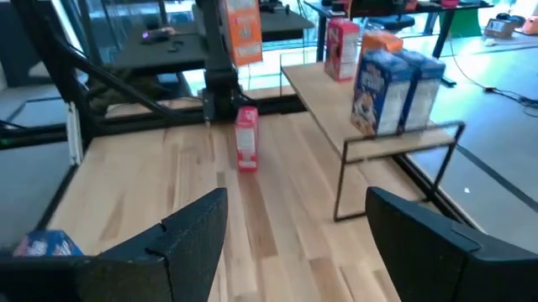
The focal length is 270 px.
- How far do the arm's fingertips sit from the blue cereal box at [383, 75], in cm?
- about 33.8 centimetres
